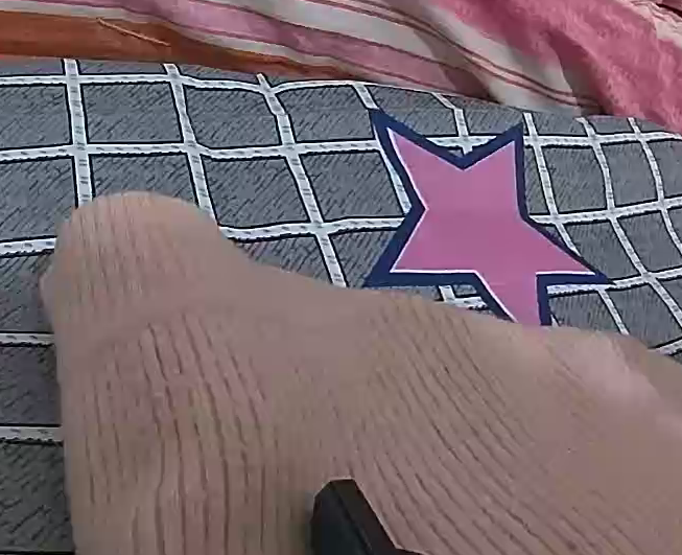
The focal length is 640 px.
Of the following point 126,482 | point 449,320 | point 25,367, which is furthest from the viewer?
point 449,320

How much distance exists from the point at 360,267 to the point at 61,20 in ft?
0.54

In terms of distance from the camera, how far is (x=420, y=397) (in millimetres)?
152

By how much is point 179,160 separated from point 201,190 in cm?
1.5

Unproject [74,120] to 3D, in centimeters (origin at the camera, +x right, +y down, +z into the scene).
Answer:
(-9.7, -6.1, 22.3)

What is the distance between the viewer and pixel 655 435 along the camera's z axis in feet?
0.54

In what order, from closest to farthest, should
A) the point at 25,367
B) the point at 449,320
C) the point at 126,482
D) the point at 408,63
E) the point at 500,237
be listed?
the point at 126,482 < the point at 25,367 < the point at 449,320 < the point at 500,237 < the point at 408,63

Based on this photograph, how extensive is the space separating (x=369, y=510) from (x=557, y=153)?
252 mm

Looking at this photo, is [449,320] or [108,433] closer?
[108,433]

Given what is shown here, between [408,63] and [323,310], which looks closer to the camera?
[323,310]

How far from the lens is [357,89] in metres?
0.28

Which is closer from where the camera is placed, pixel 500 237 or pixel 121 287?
pixel 121 287

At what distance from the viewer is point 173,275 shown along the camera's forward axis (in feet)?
0.48

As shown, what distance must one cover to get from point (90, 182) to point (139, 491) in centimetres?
14.1

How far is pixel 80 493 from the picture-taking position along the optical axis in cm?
10.8

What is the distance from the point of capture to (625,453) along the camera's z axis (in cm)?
15.4

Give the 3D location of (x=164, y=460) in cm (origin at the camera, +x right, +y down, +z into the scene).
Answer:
(-3.1, 3.3, 10.9)

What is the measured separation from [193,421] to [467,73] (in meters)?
0.26

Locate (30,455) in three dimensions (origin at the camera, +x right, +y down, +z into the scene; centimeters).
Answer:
(-7.2, 4.2, 13.5)

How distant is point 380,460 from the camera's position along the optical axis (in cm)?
13.1

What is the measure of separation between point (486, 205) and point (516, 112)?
2.46 inches

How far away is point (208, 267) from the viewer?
156mm

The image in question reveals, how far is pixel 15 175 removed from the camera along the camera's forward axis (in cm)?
20.4
